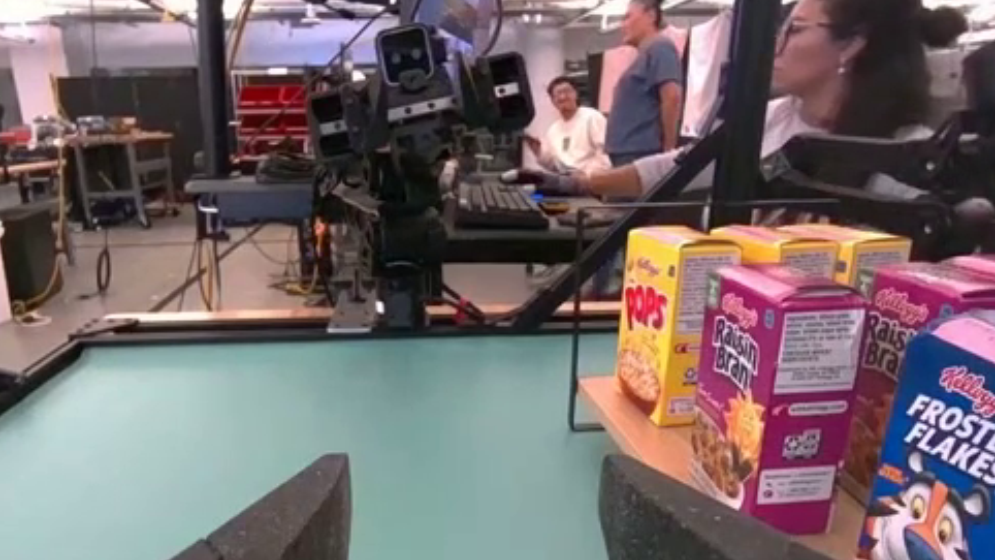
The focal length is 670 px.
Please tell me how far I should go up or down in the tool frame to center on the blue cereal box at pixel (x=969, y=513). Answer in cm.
down by 6 centimeters
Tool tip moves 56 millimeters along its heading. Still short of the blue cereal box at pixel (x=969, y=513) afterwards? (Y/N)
Y
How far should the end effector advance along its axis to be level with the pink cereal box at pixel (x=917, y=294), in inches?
about 8 inches
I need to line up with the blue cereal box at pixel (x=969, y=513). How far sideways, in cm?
right by 17 centimeters
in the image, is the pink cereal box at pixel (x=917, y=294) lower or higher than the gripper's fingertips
higher
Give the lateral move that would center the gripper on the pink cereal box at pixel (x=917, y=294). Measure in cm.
right by 22 centimeters
